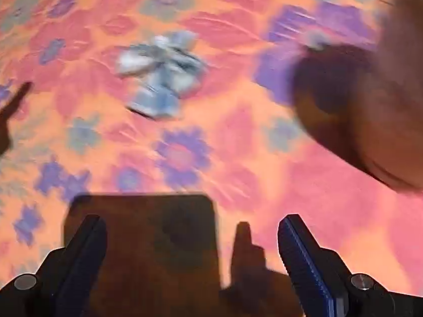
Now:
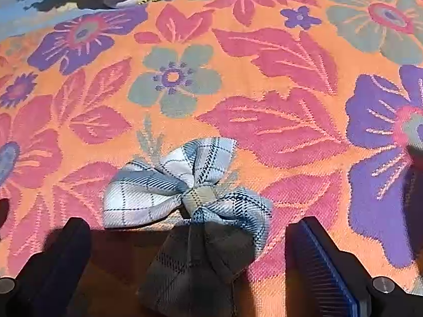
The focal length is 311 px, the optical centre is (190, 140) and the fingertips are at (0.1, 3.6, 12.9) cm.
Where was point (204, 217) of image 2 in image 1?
[170, 64]
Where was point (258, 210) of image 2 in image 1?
[199, 62]
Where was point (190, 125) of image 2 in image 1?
[172, 25]
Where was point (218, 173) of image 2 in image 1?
[183, 47]
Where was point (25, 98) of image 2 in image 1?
[68, 12]
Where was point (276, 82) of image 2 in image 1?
[229, 5]
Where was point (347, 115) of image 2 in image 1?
[268, 26]
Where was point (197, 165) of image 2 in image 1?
[172, 43]
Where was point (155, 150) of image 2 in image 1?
[150, 37]
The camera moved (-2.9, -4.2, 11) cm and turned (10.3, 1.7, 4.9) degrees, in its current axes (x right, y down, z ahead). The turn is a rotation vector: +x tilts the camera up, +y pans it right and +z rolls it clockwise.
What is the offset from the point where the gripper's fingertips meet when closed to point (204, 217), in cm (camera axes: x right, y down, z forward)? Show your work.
Match in image 1: (170, 64)
Lens distortion: small
Corrected for the turn = (170, 64) rotated by (-10.3, -1.7, -4.9) degrees = (157, 123)
Shift in y = 123 - 217 = -94 px
Pixels from centre = 123 - 140 = -17 px
Depth = (focal length * move down - pixels from centre * move ahead) / shift = (311 * (-4.2) - (-17) * 11) / (-94) = (-1306.2 - (-187)) / (-94) = -1119.2 / (-94) = 11.9 cm
Right of the camera: about 0.6 cm
Down from the camera: about 3.1 cm
From the fingertips = (right, down, depth) - fingertips = (0.6, 3.1, 11.9) - (0.1, 3.6, 12.9) = (0.5, -0.5, -1.0) cm
Between the fingers? yes
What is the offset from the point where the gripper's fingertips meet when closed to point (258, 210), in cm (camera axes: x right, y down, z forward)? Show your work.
Match in image 1: (199, 62)
Lens distortion: small
Corrected for the turn = (199, 62) rotated by (-10.3, -1.7, -4.9) degrees = (185, 119)
Shift in y = 119 - 210 = -91 px
Pixels from centre = 119 - 140 = -21 px
Depth = (focal length * move down - pixels from centre * move ahead) / shift = (311 * (-4.2) - (-21) * 11) / (-91) = (-1306.2 - (-231)) / (-91) = -1075.2 / (-91) = 11.8 cm
Right of the camera: about 2.7 cm
Down from the camera: about 2.8 cm
From the fingertips = (right, down, depth) - fingertips = (2.7, 2.8, 11.8) - (0.1, 3.6, 12.9) = (2.6, -0.8, -1.1) cm
Between the fingers? maybe
